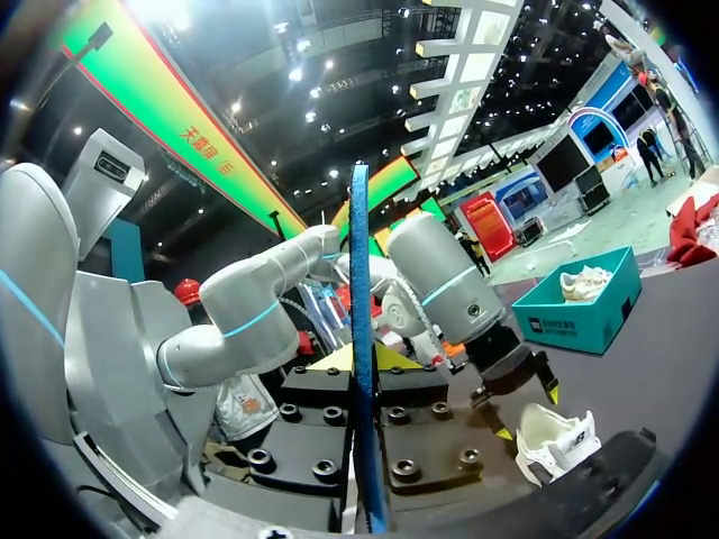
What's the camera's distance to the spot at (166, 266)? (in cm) ~615.2 centimetres
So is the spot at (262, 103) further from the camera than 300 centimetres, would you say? yes
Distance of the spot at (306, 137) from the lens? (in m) ~5.867 metres
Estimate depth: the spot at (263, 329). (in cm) ~33.8 centimetres
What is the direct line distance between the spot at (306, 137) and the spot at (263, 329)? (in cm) ~667.9 centimetres
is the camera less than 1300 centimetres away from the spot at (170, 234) yes
